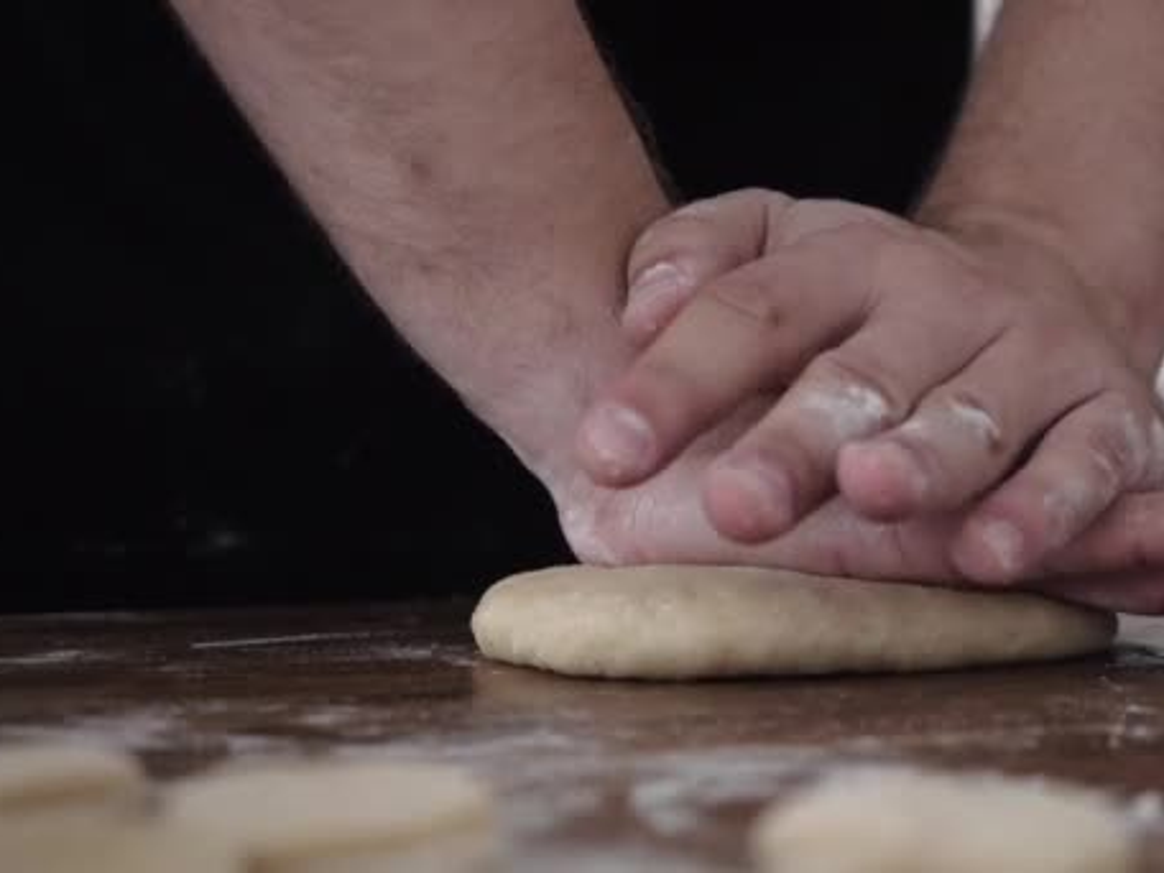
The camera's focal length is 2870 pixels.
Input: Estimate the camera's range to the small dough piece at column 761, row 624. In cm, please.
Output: 57 cm
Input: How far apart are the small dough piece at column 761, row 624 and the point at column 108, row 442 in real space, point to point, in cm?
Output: 25 cm
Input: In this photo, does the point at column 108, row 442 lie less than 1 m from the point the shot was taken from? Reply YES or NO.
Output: YES
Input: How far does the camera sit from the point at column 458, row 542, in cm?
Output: 78 cm
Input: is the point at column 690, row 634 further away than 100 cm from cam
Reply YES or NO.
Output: NO
